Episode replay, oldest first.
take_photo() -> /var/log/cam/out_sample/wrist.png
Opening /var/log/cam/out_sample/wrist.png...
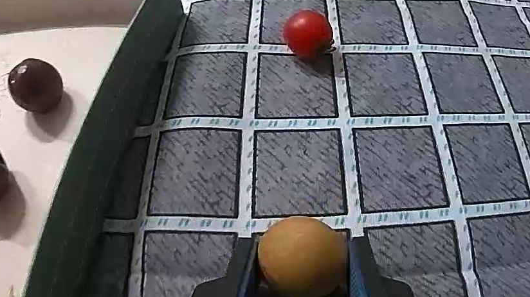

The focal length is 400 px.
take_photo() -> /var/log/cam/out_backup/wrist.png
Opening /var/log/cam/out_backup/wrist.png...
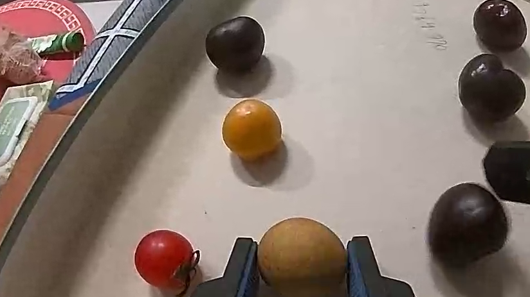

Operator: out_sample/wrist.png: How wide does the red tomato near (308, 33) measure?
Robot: 0.023 m
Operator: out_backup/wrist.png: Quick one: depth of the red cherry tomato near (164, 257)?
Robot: 0.117 m
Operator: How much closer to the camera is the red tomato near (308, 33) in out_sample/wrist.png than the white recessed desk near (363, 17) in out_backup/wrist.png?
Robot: 0.033 m
